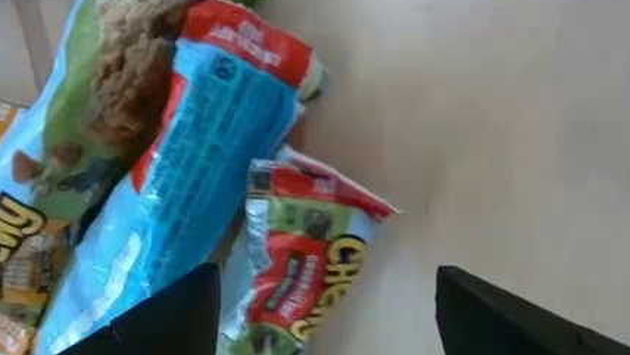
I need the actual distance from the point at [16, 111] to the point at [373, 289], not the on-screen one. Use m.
0.11 metres
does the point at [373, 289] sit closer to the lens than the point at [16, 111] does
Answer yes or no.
no
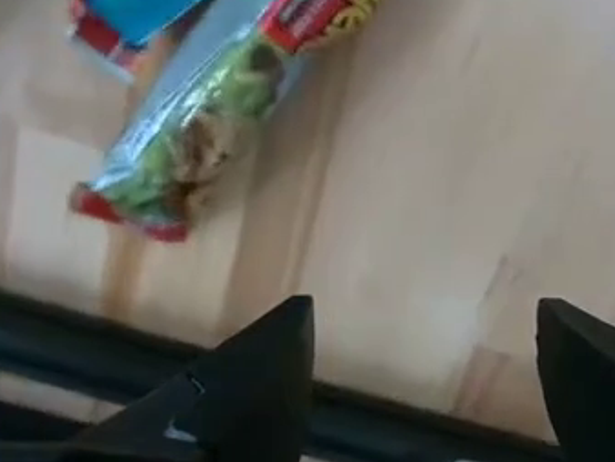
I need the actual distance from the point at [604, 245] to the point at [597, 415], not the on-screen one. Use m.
0.12 metres
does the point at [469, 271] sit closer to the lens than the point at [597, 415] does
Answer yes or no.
no
